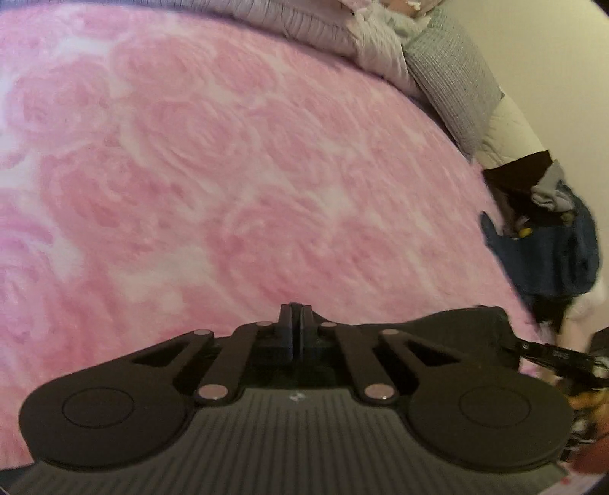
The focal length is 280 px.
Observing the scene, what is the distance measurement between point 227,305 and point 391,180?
29.3 cm

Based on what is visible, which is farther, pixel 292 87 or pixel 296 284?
pixel 292 87

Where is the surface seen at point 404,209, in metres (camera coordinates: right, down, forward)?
(0.141, -0.042, 0.350)

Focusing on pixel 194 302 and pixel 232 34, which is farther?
pixel 232 34

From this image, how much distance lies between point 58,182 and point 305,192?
8.28 inches

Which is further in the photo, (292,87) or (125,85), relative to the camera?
(292,87)

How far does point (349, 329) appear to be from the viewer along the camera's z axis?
3.94 inches

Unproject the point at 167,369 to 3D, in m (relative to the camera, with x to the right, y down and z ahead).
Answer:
(-0.035, 0.035, 0.066)

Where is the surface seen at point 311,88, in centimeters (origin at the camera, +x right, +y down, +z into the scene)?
(2.4, -23.1, 38.5)

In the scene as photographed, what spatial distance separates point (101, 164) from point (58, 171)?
34mm

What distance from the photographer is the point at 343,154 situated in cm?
33.4

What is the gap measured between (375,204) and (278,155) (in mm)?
126

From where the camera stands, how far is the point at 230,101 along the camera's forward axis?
0.274 metres

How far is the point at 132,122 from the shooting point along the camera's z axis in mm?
195

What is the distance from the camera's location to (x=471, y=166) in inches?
27.94

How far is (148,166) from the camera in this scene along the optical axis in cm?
18.7

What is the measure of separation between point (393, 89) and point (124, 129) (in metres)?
0.661

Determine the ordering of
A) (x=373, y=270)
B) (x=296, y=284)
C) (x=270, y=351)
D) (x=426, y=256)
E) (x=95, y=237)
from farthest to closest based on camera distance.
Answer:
(x=426, y=256) > (x=373, y=270) > (x=296, y=284) > (x=95, y=237) > (x=270, y=351)

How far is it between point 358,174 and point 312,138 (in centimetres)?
7.0

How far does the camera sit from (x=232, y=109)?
268 mm

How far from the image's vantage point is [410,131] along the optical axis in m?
0.525

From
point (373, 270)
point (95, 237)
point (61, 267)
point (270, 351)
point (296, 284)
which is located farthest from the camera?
point (373, 270)

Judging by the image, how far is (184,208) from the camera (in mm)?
190
